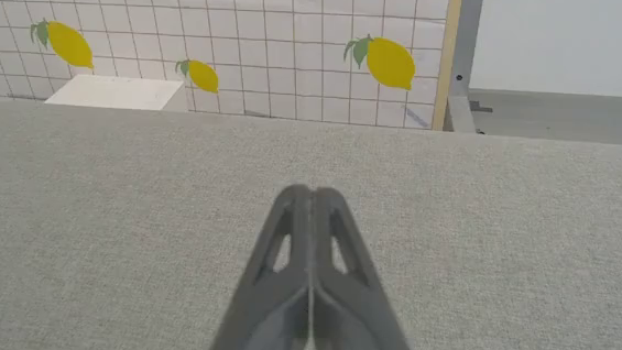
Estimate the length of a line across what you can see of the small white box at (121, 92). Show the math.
Physical size ≈ 23.5 cm
Endpoints: (60, 88), (182, 96)
Size in the image = √((182 − 60)² + (96 − 88)²) = 122 px
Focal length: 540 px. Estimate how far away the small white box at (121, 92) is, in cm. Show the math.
Distance = focal length × physical size ÷ size in the image = 540 × 23.5 ÷ 122 = 104.0 cm
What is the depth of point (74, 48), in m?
1.018
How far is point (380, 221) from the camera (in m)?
0.329
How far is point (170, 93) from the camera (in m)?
0.978
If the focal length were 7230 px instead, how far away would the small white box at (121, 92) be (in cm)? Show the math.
Distance = focal length × physical size ÷ size in the image = 7230 × 23.5 ÷ 122 = 1392.7 cm
